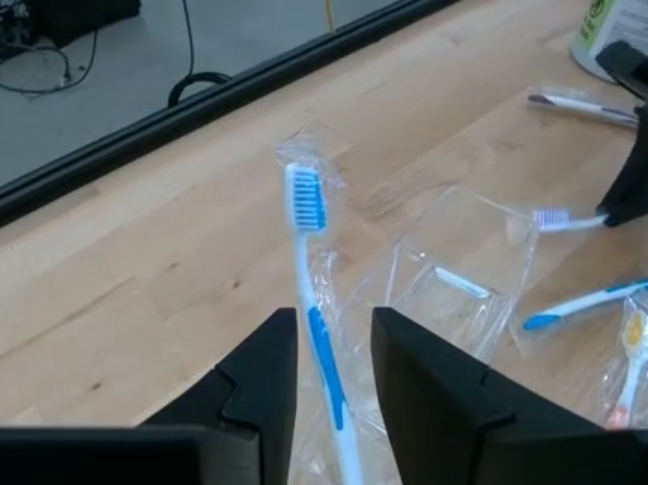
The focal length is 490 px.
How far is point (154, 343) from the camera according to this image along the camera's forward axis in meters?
0.312

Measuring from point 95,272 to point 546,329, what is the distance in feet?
1.025

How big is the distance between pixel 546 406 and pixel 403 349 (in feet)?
0.082

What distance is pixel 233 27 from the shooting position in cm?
216.4

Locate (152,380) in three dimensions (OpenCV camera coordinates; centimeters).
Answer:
(-10.7, 8.6, 29.7)

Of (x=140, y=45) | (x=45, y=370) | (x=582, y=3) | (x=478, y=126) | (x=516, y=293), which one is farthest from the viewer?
(x=140, y=45)

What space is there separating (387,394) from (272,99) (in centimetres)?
41.7

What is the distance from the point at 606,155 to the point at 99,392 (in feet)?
1.416

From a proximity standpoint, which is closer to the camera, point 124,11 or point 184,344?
point 184,344

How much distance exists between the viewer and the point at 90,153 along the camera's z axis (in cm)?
40.0

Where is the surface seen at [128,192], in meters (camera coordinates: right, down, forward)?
(-0.163, -0.041, 0.395)

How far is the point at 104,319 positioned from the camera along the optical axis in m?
0.323

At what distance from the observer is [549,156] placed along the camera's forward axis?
424 mm

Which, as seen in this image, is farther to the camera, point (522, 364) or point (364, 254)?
point (364, 254)

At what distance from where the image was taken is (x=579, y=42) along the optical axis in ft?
1.633

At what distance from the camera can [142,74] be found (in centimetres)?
195.1

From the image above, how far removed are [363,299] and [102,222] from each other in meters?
0.213

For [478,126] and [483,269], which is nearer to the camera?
[483,269]

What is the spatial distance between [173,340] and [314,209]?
16.7 cm

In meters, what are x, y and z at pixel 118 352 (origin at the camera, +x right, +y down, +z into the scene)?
(-0.135, 0.072, 0.308)

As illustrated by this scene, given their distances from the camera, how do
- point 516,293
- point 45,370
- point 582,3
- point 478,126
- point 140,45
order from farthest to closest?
point 140,45
point 582,3
point 478,126
point 516,293
point 45,370

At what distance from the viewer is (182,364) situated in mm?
304

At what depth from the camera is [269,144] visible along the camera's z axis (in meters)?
0.431
